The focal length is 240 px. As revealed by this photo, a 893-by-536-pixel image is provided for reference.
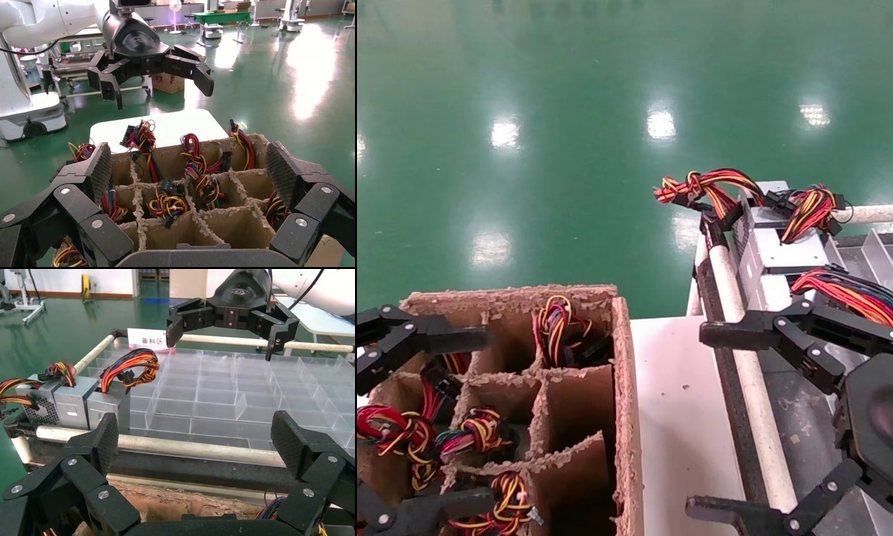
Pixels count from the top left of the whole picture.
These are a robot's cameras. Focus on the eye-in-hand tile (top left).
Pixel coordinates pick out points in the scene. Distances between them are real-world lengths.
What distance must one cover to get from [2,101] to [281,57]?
446.2 cm

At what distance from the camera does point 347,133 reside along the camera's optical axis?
2.467 m

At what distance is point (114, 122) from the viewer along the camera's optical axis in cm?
115.7

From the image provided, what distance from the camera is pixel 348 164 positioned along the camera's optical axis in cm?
206.9

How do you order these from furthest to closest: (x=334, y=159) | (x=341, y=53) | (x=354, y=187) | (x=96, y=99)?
1. (x=341, y=53)
2. (x=96, y=99)
3. (x=334, y=159)
4. (x=354, y=187)

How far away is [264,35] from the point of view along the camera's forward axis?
6.163m

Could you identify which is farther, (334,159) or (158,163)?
(334,159)

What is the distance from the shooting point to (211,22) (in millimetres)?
5476

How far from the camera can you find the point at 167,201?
1.303 feet

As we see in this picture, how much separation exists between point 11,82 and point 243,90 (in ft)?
8.878

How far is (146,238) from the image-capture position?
1.167ft

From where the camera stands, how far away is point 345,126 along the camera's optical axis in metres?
2.588

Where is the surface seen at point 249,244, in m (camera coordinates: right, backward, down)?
(0.123, -0.412, 0.189)

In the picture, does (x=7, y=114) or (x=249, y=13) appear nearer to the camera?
(x=7, y=114)

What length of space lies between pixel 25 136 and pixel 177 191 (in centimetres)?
242.2

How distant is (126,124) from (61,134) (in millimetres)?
1605

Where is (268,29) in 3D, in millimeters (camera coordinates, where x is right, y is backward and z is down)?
(2550, -6865, -2934)
